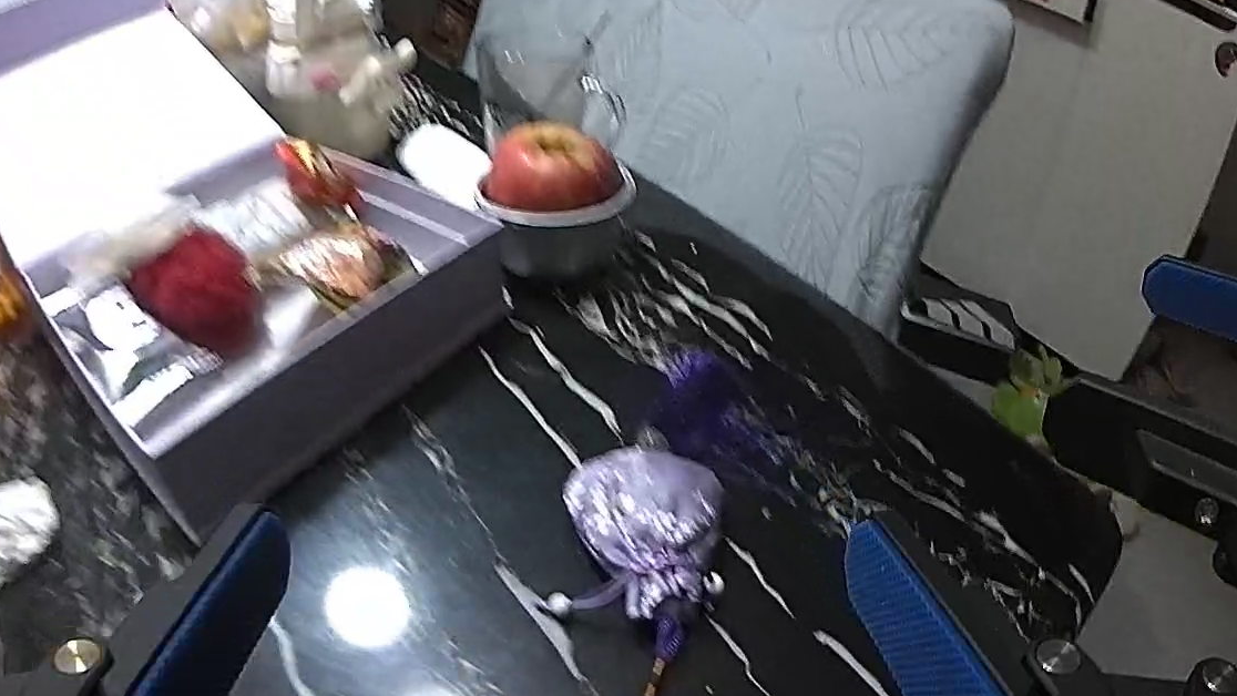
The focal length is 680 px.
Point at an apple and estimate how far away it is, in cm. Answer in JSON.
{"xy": [542, 165], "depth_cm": 37.7}
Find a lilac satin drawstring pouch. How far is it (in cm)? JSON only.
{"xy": [641, 505], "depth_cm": 25.5}
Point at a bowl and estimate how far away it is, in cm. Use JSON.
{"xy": [542, 246], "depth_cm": 39.1}
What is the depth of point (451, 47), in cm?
250.6
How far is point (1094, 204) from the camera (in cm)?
117.9
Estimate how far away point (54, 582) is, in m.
0.233
